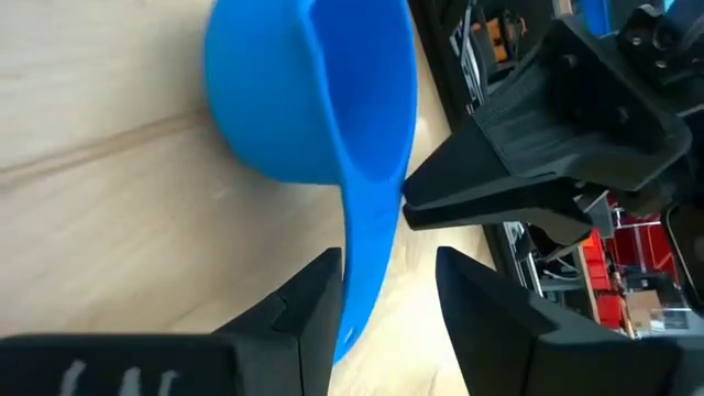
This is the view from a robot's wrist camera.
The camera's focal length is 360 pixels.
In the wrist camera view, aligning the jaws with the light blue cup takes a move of twenty-one millimetres left and fifty-two millimetres up.
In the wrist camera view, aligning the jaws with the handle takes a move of six millimetres left and sixteen millimetres up.
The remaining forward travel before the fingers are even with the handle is eight millimetres.
